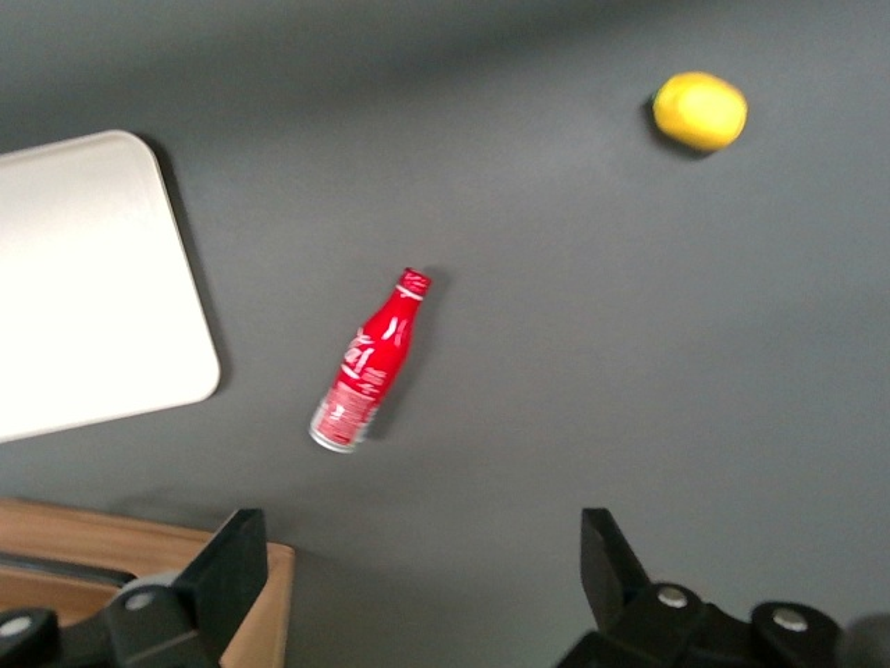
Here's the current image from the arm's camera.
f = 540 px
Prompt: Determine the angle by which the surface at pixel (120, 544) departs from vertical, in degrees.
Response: 9

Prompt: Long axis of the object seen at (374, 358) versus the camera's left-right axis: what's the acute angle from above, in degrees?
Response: 62

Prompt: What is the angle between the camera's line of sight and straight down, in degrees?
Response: 11

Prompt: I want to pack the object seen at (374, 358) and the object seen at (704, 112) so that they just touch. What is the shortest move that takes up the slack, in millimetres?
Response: 241

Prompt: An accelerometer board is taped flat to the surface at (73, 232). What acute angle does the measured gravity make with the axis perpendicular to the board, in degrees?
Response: 1

